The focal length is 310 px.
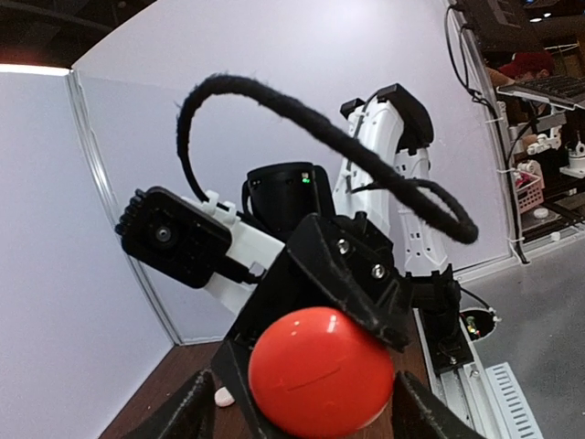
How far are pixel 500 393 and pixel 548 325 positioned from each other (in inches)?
6.69

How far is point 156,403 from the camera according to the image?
0.585m

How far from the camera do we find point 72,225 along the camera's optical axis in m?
0.672

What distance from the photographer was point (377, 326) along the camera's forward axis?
0.084 meters

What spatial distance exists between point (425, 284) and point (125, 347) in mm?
767

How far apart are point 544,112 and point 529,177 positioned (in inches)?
12.24

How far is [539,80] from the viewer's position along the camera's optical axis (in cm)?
46.4

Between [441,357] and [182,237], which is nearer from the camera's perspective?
[182,237]

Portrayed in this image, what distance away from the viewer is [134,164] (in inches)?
30.15

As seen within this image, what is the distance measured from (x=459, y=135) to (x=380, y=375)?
0.650 meters

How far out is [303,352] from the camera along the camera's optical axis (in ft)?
0.284

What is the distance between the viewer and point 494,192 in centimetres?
60.8

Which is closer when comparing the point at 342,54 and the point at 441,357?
the point at 441,357

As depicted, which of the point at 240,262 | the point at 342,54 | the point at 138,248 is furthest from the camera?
the point at 342,54

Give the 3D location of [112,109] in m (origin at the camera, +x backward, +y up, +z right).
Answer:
(-0.730, 0.346, -0.543)

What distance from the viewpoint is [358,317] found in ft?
0.289

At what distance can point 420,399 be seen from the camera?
0.073 metres

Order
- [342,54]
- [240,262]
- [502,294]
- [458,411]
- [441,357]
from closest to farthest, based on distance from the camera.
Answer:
[240,262] < [458,411] < [441,357] < [502,294] < [342,54]

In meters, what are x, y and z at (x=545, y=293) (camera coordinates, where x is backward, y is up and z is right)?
(-0.463, -0.126, 0.480)

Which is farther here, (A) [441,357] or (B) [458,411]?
(A) [441,357]

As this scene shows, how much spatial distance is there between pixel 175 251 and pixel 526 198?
0.981 m

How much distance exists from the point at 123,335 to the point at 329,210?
29.86 inches

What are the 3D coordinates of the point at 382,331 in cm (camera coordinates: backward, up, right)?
(-8.5, -3.0, 2.4)
